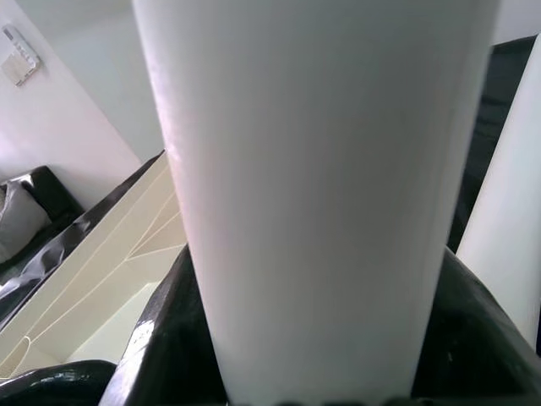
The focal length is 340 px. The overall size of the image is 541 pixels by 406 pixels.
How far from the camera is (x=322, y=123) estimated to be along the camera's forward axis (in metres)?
0.043

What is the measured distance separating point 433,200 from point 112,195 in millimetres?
644

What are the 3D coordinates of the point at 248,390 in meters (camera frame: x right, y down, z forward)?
(-0.003, 0.033, 0.058)

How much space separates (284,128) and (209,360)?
0.143 ft

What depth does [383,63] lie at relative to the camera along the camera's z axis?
4.1 cm

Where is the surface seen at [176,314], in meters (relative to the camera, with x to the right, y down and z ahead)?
(-0.016, 0.020, 0.060)

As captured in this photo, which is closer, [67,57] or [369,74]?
[369,74]

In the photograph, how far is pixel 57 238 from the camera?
550 mm

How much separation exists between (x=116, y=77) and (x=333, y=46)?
929mm

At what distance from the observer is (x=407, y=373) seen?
61 mm

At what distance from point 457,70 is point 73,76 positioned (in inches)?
38.95

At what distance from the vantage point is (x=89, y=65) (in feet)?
2.717

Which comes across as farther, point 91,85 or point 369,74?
point 91,85

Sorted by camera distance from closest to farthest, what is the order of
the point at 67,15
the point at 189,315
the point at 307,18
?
the point at 307,18, the point at 189,315, the point at 67,15

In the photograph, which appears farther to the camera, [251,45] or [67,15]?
[67,15]

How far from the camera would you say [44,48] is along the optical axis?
819mm

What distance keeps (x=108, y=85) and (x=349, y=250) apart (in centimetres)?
94.3

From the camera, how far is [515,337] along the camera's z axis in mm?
60

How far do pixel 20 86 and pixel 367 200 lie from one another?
114.1cm

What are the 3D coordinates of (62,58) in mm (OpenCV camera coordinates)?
(-505, -341, 833)

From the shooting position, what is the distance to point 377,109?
43 millimetres

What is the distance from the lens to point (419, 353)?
6.3cm

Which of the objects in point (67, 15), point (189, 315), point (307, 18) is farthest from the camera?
point (67, 15)
